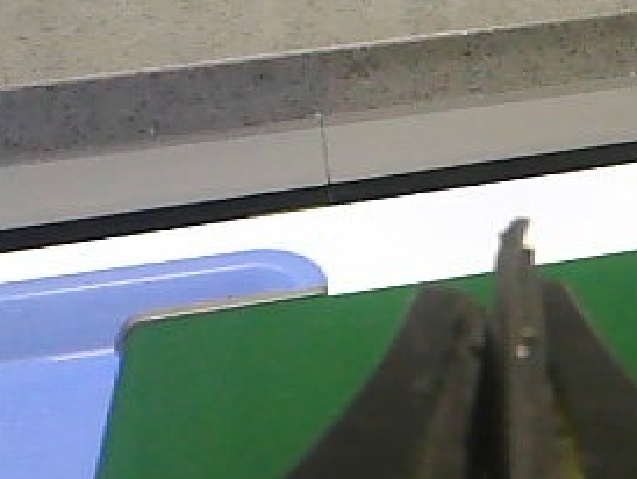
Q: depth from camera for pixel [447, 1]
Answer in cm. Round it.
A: ~62cm
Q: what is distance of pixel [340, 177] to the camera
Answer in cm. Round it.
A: ~64cm
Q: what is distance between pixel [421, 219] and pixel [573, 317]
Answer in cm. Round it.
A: ~51cm
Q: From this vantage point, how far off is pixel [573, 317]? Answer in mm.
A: ~105mm
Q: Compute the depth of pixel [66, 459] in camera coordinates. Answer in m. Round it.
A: ~0.50m
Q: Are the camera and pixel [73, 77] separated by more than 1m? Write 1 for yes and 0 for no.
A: 0
